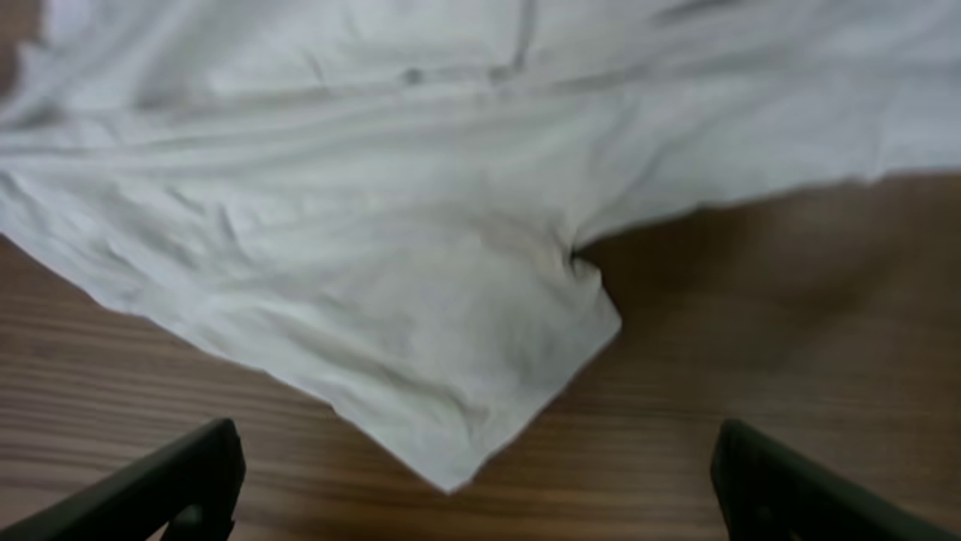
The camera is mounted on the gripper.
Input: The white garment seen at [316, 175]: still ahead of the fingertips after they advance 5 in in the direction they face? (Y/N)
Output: Y
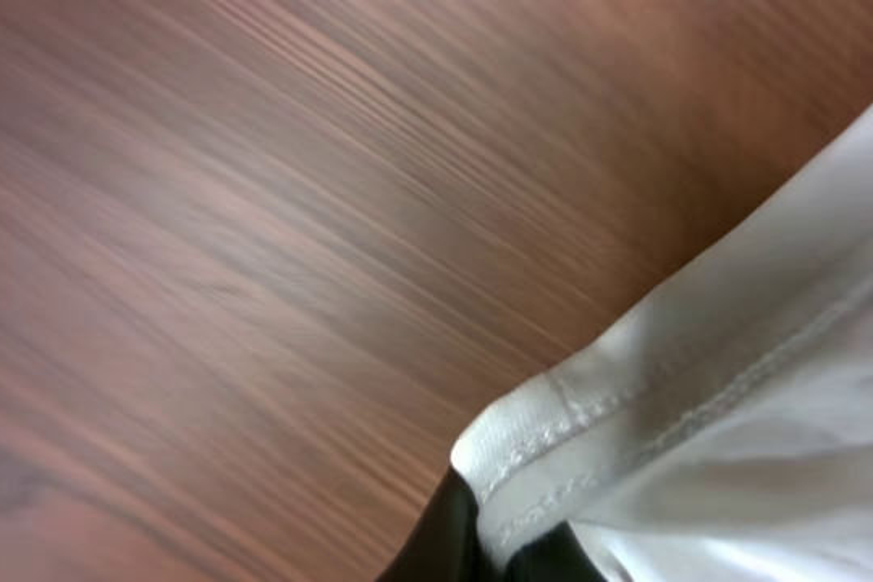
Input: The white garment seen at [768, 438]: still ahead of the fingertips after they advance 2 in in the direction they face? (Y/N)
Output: N
